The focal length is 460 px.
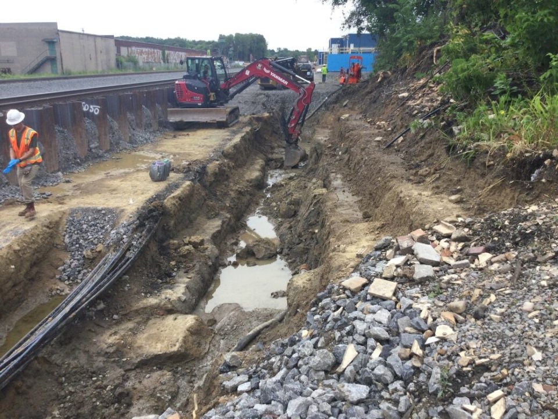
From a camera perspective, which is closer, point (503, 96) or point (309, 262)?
point (503, 96)

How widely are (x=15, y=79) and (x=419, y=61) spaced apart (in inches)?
845

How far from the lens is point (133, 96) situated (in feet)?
55.7

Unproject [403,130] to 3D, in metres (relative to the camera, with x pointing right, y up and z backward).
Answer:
(3.03, 1.93, -11.27)

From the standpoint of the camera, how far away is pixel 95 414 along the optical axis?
590cm

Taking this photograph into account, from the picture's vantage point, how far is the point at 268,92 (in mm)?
27844

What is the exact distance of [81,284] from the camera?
23.2 ft

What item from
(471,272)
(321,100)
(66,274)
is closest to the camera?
(471,272)

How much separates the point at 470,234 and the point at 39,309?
6.41 meters

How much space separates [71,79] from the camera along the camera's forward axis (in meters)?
28.7

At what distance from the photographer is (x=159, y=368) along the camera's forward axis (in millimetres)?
6691

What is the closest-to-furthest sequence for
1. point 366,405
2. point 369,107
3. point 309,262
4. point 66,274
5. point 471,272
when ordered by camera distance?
1. point 366,405
2. point 471,272
3. point 66,274
4. point 309,262
5. point 369,107

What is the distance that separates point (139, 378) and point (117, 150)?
989cm

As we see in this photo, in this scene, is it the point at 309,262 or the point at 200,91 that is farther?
the point at 200,91

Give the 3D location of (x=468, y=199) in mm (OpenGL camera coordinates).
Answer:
(2715, 137, -6598)

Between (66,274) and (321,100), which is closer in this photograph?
(66,274)

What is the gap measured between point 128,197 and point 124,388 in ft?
15.1

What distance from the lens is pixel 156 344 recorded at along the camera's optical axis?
273 inches

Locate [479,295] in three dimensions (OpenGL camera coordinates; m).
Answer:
(1.84, -0.79, -4.23)

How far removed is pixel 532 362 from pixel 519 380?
0.19 meters

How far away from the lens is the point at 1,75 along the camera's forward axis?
28672mm

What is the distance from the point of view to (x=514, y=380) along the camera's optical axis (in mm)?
3260

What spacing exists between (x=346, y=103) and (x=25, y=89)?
584 inches
